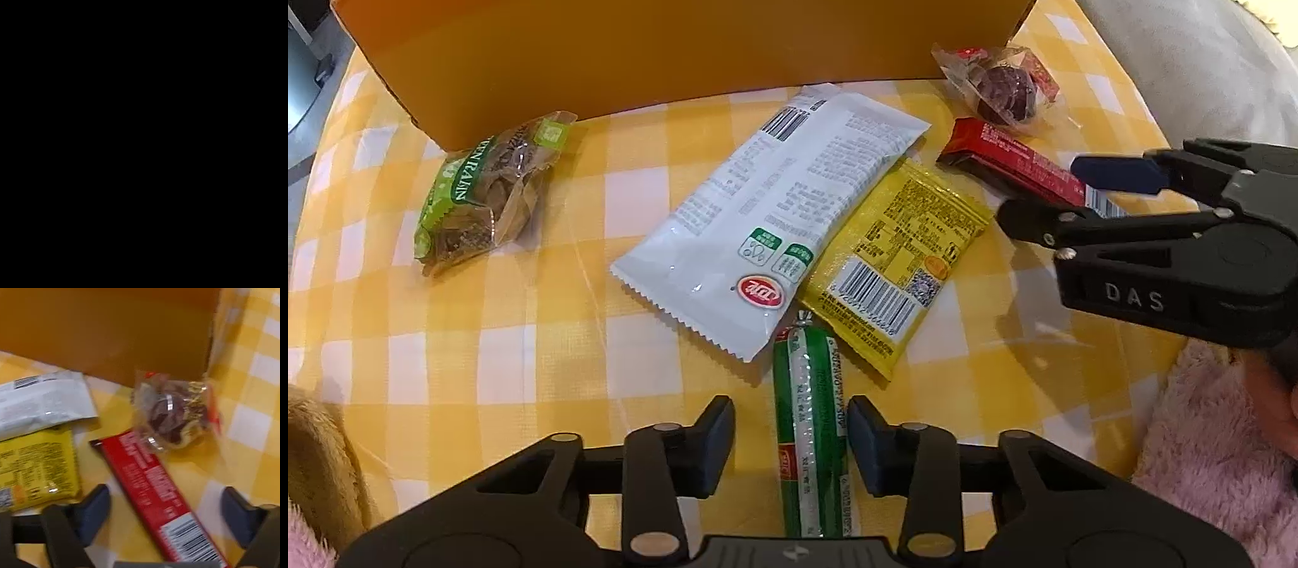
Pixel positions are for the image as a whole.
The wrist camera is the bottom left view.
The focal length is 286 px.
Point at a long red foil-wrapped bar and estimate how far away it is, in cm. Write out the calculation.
Location: (161, 498)
Opposite edges: (139, 517), (179, 492)
Span in the image = √((179 − 139)² + (517 − 492)²) = 47 px
Physical span ≈ 2.6 cm
Depth = focal length × physical span / span in the image = 286 × 2.6 / 47 = 15.8 cm
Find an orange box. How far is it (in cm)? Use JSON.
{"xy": [80, 299], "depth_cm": 15.4}
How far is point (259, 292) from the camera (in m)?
0.30
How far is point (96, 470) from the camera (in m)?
0.17
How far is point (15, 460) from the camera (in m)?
0.16
